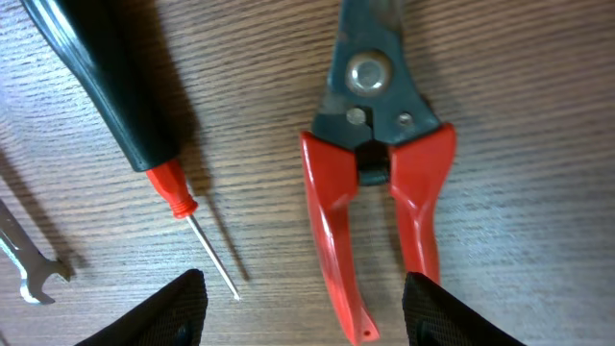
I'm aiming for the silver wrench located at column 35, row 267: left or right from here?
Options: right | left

left

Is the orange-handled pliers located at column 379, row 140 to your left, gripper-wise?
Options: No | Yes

No

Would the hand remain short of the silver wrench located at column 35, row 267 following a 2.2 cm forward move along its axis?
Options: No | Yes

Yes

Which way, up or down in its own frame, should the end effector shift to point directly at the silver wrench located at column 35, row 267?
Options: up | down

down

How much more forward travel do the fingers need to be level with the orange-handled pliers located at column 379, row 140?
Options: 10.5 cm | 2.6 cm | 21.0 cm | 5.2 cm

2.6 cm

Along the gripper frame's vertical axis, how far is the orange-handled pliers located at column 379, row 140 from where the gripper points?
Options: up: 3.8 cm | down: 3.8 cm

up: 3.8 cm

